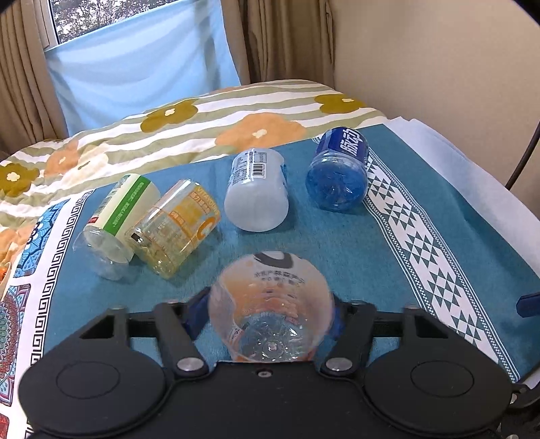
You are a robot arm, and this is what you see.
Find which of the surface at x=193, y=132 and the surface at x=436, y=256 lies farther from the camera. surface at x=193, y=132
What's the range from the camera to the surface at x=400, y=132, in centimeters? 36.3
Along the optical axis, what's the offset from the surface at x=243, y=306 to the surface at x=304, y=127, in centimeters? 63.7
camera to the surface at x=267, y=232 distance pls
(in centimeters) 25.3
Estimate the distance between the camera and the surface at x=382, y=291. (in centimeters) 20.0
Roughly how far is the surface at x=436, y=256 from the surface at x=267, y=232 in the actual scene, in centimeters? 18.0
